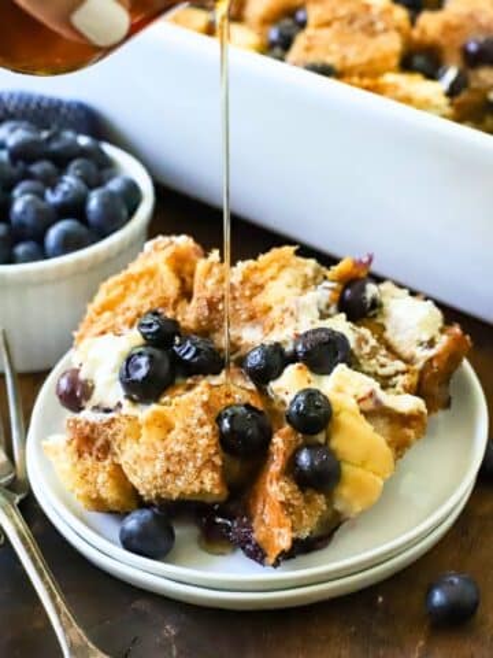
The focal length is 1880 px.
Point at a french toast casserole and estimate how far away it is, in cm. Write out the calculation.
Position in the image: (270, 405)
Edges: (44, 442), (459, 363)
Span in pixels = sqrt((459 - 44)^2 + (442 - 363)^2) = 422 px
Physical span ≈ 14.0 cm
Depth = focal length * physical span / span in pixels = 1880 * 14.0 / 422 = 62.4 cm
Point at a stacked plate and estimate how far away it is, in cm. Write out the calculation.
Position in the image: (307, 575)
Edges: (73, 542), (467, 496)
Span in pixels = sqrt((467 - 73)^2 + (542 - 496)^2) = 397 px
Physical span ≈ 13.0 cm
Depth = focal length * physical span / span in pixels = 1880 * 13.0 / 397 = 61.6 cm
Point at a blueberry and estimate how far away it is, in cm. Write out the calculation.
Position in the image: (322, 350)
Edges: (295, 347), (349, 351)
Span in pixels = sqrt((349 - 295)^2 + (351 - 347)^2) = 54 px
Physical span ≈ 1.8 cm
Depth = focal length * physical span / span in pixels = 1880 * 1.8 / 54 = 62.7 cm
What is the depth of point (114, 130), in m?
0.83
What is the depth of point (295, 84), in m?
0.73
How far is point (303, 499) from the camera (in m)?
0.60
